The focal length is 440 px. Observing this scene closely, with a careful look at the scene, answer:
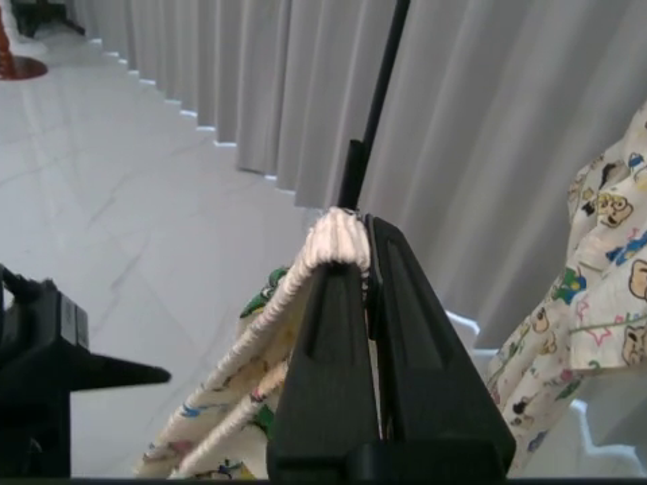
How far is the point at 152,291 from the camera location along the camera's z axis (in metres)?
1.456

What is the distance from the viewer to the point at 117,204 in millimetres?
1778

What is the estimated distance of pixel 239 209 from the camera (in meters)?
1.878

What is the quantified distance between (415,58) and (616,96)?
57.3 cm

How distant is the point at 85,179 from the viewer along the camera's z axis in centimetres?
187.2

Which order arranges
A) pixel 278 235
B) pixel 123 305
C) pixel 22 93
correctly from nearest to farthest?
pixel 123 305, pixel 278 235, pixel 22 93

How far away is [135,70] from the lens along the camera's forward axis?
2798 mm

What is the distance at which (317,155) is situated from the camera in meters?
1.804

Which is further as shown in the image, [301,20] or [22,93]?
[22,93]

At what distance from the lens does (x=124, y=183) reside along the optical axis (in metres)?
1.890

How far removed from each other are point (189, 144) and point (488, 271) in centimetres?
157.5

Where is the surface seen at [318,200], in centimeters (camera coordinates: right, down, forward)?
(-2.2, -18.4, 189.9)

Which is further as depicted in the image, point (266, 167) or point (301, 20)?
point (266, 167)

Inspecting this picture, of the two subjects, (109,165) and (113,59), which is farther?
(113,59)

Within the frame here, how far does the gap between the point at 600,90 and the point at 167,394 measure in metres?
1.335

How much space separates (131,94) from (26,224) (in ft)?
4.043

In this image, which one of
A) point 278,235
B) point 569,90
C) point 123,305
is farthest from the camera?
point 278,235

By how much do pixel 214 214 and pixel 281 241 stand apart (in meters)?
0.311

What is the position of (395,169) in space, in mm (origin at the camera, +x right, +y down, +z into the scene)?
(255, -262, 1560)

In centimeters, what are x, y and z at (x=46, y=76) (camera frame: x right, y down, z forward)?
(-165.1, -99.3, 257.9)

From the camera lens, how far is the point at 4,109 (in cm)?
221.5

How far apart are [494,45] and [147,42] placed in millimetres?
2124

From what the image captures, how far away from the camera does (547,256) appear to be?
1.254 meters
